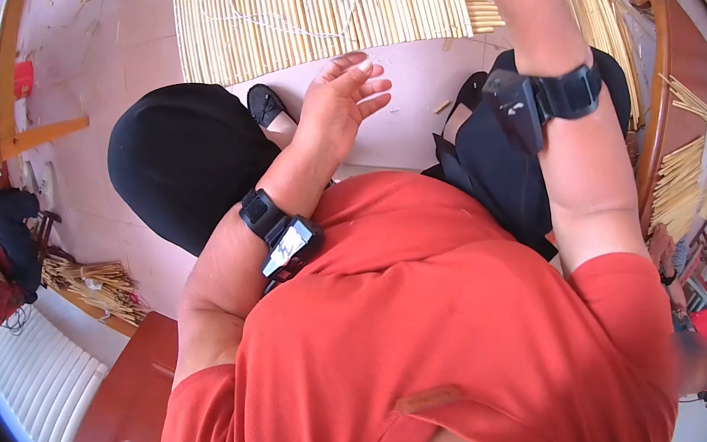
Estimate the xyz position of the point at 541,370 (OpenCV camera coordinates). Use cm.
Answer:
(11.6, 10.0, 13.1)

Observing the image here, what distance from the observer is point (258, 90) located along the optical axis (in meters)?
0.558

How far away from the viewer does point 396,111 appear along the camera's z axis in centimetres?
60.8

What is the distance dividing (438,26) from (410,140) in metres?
0.381

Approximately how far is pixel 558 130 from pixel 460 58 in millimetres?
463

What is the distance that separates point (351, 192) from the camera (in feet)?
1.039

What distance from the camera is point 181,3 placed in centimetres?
24.8

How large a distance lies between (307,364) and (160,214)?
233 mm

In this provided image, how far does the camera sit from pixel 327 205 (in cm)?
31.1

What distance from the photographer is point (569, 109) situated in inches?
5.80

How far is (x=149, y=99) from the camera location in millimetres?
214

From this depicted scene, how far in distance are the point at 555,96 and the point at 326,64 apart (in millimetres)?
252

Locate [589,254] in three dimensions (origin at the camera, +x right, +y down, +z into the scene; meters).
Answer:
(0.194, 0.035, 0.173)

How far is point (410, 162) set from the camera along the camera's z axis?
658 mm

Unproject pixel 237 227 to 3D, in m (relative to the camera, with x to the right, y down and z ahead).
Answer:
(-0.118, 0.009, 0.269)

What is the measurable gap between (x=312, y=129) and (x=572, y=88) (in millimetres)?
235

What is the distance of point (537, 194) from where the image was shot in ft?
0.895

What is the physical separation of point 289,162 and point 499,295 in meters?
0.220
